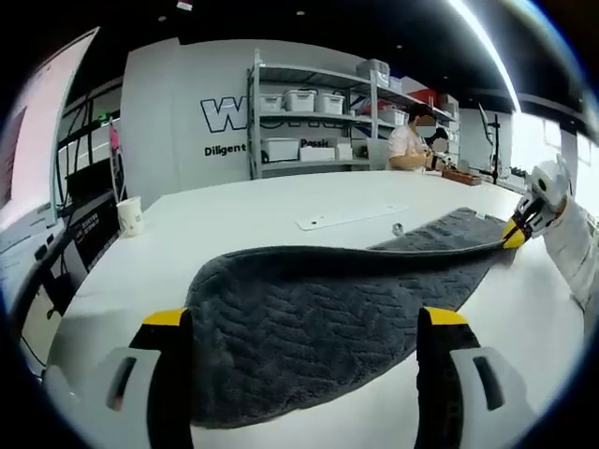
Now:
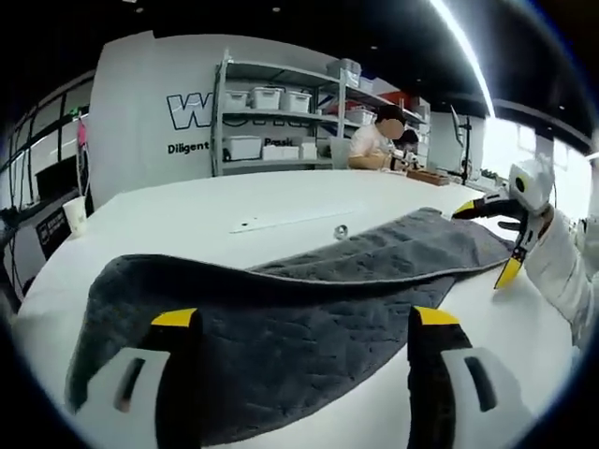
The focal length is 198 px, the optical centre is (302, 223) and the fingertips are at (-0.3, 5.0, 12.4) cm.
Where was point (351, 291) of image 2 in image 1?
[417, 273]
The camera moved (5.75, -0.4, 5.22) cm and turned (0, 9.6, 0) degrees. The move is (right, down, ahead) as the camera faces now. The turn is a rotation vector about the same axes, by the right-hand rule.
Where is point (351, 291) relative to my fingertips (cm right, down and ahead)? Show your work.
Same point in image 1: (417, 273)
Lens distortion: too large to triangulate
Estimated depth: about 17.6 cm
Right of the camera: about 4.6 cm
Down from the camera: about 6.4 cm
Offset = (right, down, depth) - fingertips = (4.6, 6.4, 17.6) - (-0.3, 5.0, 12.4) = (4.9, 1.4, 5.2) cm
Between the fingers? no
